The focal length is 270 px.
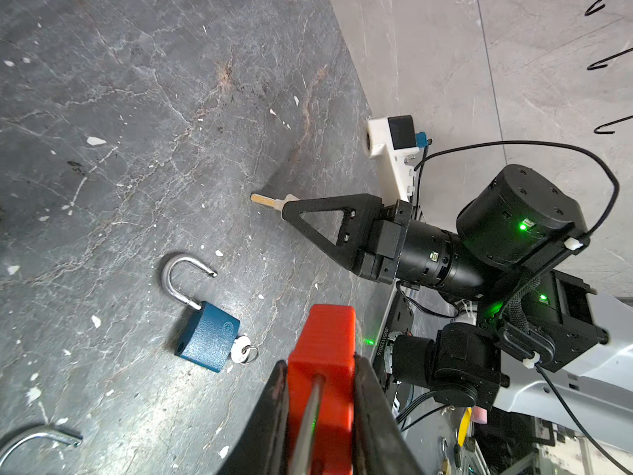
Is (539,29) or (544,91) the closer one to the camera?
(539,29)

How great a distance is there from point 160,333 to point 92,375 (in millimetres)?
37

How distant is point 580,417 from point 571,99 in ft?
1.277

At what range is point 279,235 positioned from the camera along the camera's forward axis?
27.4cm

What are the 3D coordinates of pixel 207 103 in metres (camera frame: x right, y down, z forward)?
(-0.093, -0.107, 0.224)

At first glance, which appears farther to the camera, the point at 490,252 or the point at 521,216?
the point at 490,252

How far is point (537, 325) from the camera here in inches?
8.80

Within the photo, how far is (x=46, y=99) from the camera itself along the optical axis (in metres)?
0.150

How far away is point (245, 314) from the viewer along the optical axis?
0.237m

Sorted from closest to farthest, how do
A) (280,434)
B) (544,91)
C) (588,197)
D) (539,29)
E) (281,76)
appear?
(280,434), (281,76), (539,29), (544,91), (588,197)

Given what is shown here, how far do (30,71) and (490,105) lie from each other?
53.7cm

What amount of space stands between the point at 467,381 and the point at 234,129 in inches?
14.65

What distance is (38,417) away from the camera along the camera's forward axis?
0.143 metres

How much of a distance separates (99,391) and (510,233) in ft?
0.943

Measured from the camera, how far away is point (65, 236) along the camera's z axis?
0.154m

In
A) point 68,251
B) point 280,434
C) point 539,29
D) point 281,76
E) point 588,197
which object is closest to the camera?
point 280,434

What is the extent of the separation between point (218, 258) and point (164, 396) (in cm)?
9.4

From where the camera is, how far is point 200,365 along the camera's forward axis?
0.195 m

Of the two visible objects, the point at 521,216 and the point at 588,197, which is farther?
the point at 588,197

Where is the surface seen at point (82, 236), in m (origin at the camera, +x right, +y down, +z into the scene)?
(-0.136, -0.001, 0.159)

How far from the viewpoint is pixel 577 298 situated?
235mm

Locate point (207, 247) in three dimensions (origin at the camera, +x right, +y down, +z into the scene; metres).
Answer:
(-0.087, 0.007, 0.216)

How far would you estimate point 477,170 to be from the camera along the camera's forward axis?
496 millimetres
